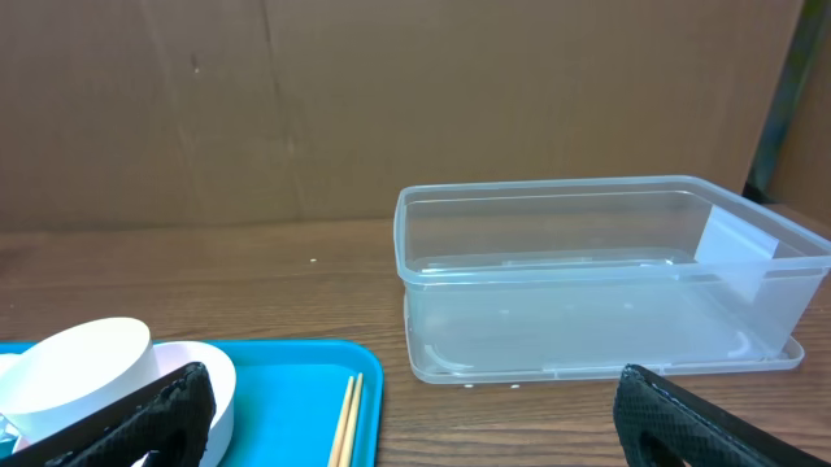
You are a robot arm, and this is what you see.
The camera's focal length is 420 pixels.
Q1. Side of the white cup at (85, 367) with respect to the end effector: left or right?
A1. left

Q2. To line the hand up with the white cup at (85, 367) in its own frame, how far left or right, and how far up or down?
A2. left 19.0 centimeters, down 10.1 centimeters

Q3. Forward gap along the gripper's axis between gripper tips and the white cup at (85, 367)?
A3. roughly 11.4 centimeters

